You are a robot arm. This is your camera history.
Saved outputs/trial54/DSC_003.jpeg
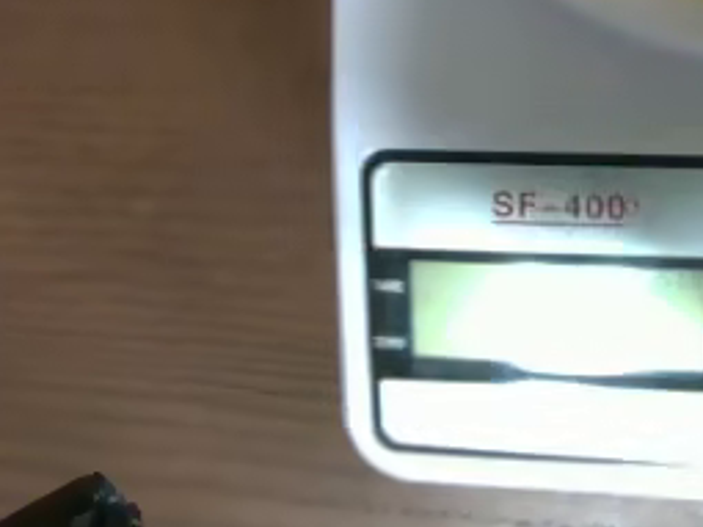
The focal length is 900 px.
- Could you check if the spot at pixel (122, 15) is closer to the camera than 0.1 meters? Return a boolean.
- false
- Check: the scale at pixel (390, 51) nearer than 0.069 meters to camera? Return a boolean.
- false
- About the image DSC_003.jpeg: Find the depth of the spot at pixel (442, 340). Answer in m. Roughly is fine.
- about 0.16 meters
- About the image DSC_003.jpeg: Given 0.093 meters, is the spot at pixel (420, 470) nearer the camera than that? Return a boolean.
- false
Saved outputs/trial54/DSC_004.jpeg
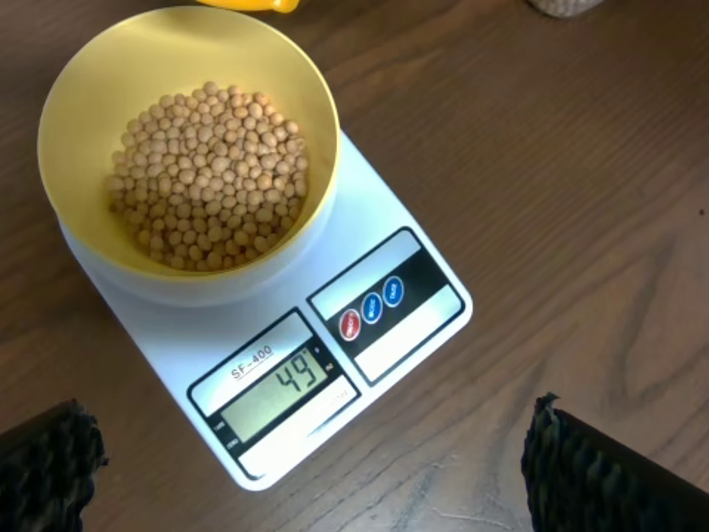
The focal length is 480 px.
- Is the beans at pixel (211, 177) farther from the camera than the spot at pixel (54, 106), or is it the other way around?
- the beans at pixel (211, 177)
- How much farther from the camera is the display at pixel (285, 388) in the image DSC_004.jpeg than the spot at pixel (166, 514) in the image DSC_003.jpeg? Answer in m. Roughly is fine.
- 0.03 meters
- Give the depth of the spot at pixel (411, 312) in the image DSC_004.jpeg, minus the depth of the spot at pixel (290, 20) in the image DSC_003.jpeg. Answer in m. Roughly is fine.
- 0.07 meters
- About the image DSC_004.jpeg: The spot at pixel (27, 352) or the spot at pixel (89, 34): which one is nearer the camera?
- the spot at pixel (27, 352)
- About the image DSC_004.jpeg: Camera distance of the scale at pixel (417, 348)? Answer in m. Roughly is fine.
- about 0.25 meters
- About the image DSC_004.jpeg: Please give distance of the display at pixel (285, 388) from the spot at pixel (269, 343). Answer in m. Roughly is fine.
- about 0.02 meters
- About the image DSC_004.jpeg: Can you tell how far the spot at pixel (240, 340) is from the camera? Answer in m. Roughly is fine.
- about 0.23 meters
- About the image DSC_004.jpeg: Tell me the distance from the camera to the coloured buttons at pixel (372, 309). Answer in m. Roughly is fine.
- about 0.25 meters
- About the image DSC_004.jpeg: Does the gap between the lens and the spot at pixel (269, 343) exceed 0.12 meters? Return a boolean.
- true
